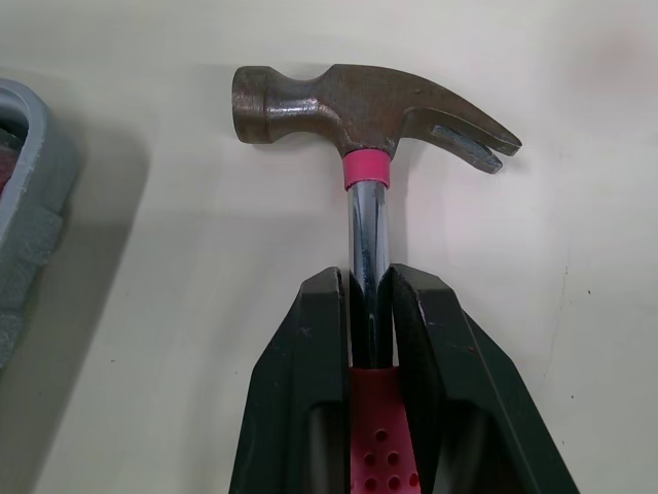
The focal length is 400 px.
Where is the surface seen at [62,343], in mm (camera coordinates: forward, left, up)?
(96, 64, -23)

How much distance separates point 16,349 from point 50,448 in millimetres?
24

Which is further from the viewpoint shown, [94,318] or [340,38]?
[340,38]

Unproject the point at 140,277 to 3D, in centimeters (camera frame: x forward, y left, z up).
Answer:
(10.2, 4.8, -0.8)

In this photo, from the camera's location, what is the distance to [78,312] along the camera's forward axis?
0.324 feet

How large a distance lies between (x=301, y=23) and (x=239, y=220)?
6.7 centimetres

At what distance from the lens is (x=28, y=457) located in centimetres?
9.0

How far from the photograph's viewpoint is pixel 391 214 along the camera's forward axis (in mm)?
109

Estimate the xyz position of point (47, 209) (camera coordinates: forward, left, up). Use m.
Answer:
(0.098, 0.069, 0.009)

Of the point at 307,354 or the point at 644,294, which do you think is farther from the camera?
the point at 644,294

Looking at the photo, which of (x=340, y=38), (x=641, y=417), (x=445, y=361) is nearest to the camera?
(x=445, y=361)

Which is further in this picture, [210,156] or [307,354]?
[210,156]

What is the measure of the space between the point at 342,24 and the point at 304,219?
0.07 meters

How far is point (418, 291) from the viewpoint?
8.1 centimetres

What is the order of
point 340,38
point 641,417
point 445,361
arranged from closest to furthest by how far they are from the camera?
point 445,361, point 641,417, point 340,38

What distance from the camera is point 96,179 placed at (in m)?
0.11

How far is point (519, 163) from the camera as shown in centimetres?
11.2

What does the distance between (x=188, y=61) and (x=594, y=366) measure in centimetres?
13.9

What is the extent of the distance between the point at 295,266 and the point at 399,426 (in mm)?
45

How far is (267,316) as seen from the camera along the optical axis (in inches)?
3.96

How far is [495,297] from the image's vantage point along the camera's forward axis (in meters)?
0.10

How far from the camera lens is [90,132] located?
0.11 meters
